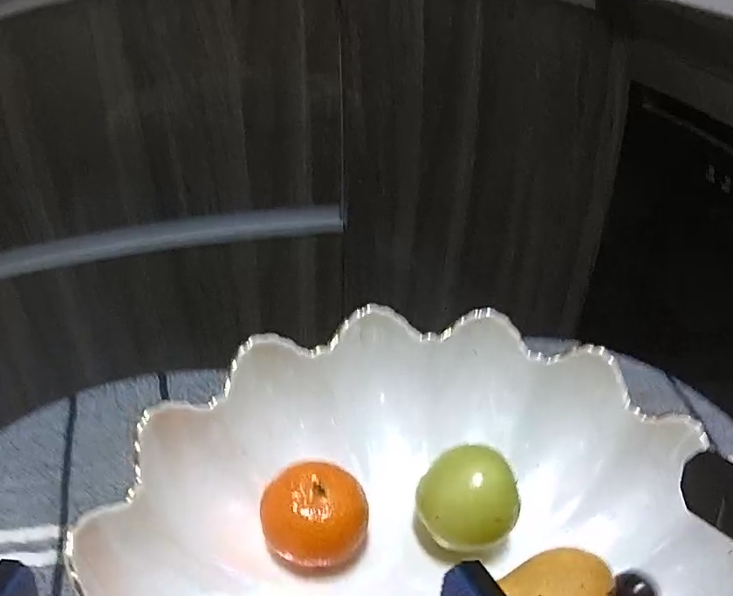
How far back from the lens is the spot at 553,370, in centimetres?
27.0 centimetres
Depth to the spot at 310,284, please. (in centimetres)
74.9 centimetres
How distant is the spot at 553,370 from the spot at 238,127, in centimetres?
48.3 centimetres
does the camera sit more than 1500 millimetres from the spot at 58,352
no
